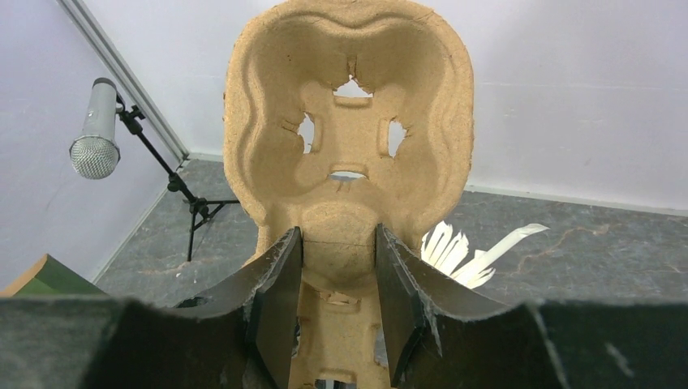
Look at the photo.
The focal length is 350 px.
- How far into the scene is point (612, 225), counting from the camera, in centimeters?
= 62.4
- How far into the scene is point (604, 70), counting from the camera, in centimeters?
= 50.0
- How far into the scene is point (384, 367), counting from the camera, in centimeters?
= 18.4
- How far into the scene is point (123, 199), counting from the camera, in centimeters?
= 87.6
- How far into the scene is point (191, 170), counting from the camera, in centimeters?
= 93.9
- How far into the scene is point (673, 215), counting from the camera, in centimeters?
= 61.7
